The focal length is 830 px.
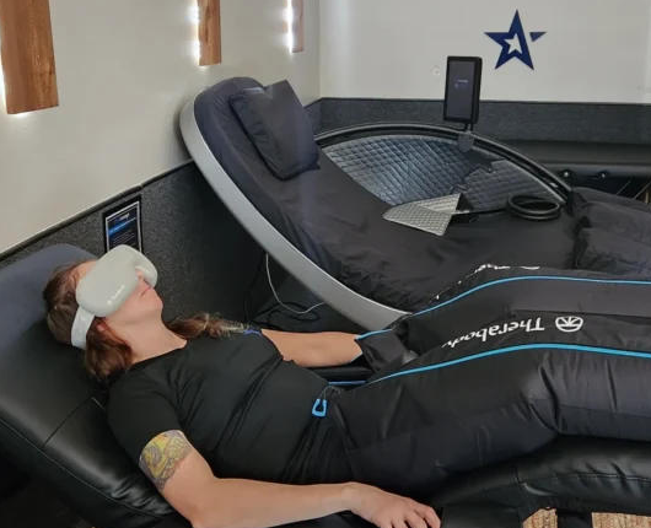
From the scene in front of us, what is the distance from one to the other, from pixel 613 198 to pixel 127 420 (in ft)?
6.69

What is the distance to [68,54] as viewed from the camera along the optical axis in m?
1.79

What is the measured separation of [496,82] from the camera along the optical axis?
13.3 ft

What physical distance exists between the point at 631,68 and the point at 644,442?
3.24 meters

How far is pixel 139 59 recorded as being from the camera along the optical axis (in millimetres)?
2158

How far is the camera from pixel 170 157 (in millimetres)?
2382

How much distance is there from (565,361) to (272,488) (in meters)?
0.47

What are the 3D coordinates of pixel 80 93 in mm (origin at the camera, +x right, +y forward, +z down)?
(-539, 1861, -374)

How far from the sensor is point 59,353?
1.42 meters

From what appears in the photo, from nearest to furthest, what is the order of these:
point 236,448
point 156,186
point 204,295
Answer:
point 236,448
point 156,186
point 204,295

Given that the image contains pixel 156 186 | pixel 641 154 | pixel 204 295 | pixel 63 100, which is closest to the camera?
pixel 63 100

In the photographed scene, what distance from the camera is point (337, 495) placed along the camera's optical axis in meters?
1.19

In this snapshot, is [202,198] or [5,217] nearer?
[5,217]

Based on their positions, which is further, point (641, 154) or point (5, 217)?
point (641, 154)

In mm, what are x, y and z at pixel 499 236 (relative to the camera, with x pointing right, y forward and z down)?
(565, 2697, -90)

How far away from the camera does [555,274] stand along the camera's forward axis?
156 centimetres

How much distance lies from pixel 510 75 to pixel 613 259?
2034 mm

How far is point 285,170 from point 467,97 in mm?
1051

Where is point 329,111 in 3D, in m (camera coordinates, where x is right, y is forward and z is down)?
(0.02, 4.24, -0.77)

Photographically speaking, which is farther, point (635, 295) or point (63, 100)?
point (63, 100)

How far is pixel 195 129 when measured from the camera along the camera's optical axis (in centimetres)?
235

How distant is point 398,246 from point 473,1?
6.12 ft

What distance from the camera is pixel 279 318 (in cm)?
327
